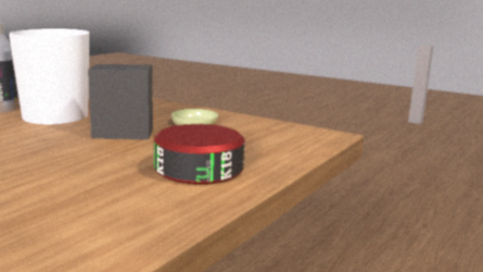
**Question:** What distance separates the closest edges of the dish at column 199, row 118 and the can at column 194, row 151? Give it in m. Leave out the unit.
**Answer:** 0.097

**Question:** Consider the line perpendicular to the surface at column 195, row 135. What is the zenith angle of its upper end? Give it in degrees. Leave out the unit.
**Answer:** 0

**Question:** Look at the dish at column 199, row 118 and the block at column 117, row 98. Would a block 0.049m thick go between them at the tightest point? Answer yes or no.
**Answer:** No

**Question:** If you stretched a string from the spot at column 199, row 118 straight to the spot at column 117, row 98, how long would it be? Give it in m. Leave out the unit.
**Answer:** 0.135

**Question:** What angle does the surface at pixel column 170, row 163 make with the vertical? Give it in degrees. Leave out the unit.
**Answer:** 0

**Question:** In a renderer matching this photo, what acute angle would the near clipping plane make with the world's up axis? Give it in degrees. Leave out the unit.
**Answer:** 16

